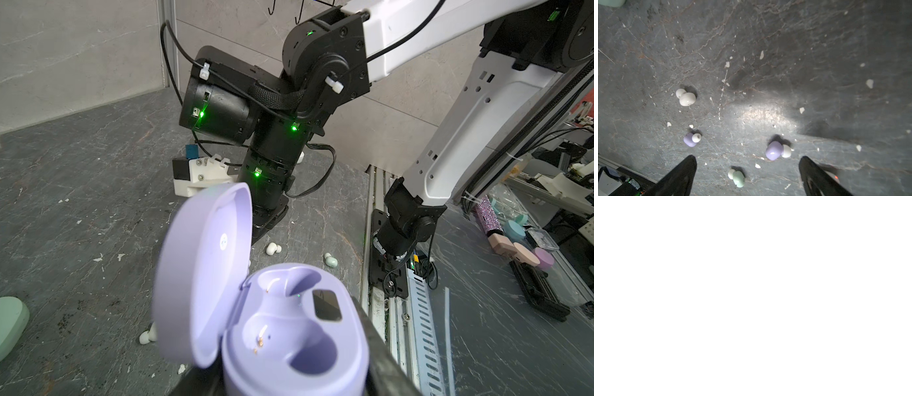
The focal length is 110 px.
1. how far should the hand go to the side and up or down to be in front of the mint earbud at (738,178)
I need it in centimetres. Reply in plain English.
You'd go 1.3 cm to the left and 7.9 cm down.
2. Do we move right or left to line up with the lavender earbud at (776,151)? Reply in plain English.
Right, judging by the image.
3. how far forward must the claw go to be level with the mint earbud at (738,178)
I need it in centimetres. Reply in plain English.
Still 3.1 cm.
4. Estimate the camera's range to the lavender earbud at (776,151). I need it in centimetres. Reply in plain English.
It's 11.9 cm away.
